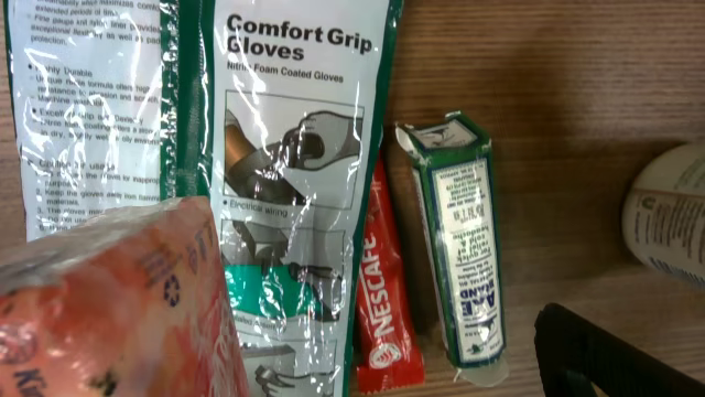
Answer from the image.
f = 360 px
If a second camera were placed far out along the first camera's view direction, facing back at it, which object would it see as closer, the orange-red pack at x=111, y=309 or the packet at x=292, y=165?
the packet
If something were placed exactly halfway between the orange-red pack at x=111, y=309 and the packet at x=292, y=165, would it appear to the right of the orange-red pack at x=111, y=309?
yes
Poking the orange-red pack at x=111, y=309 so it moves toward the image's vertical centre line: right or left side?
left
